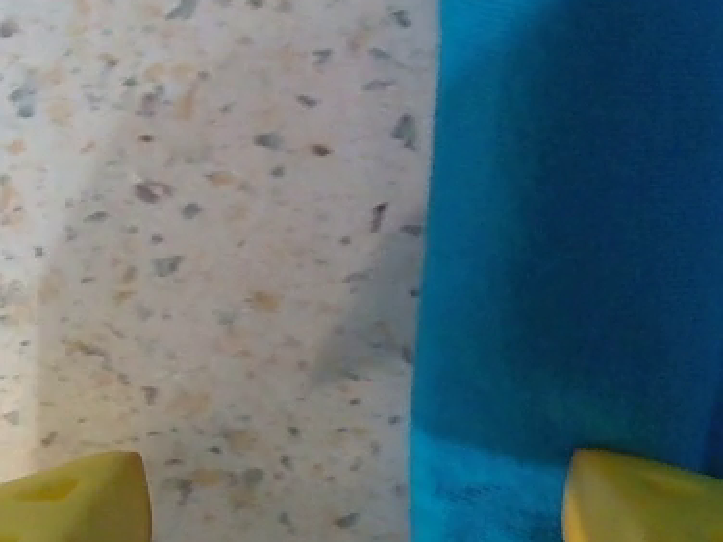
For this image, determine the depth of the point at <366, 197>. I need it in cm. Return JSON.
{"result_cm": 10.0}
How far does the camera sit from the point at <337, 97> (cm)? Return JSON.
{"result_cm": 9.6}
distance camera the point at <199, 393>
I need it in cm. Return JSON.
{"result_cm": 10.2}
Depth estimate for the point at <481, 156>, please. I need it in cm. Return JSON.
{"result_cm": 9.1}
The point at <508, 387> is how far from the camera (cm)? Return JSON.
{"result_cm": 9.8}
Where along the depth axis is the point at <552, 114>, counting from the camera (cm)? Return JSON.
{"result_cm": 8.8}
